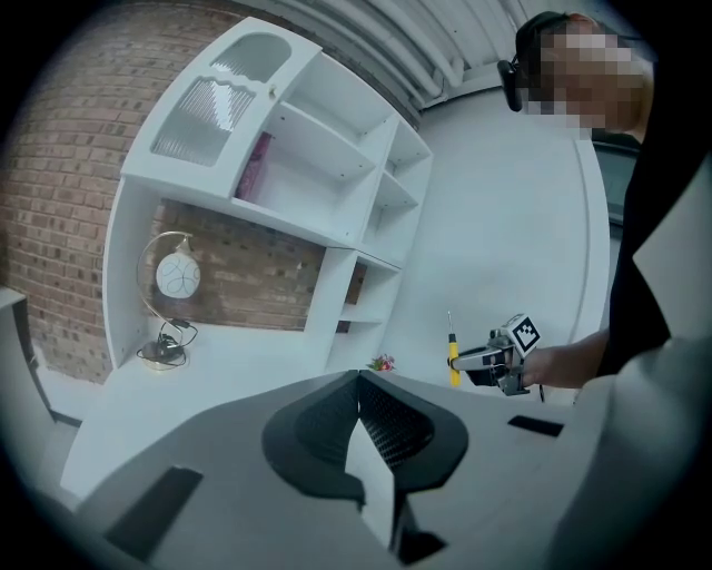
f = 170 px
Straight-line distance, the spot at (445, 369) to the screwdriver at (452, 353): 52.8 cm.
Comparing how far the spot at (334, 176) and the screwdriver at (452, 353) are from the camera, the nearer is the screwdriver at (452, 353).
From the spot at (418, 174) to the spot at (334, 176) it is 44.7 cm.
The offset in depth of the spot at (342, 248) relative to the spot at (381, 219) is -26.2 cm.
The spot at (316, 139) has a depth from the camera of 46.5 cm.
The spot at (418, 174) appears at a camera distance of 76.6 cm.
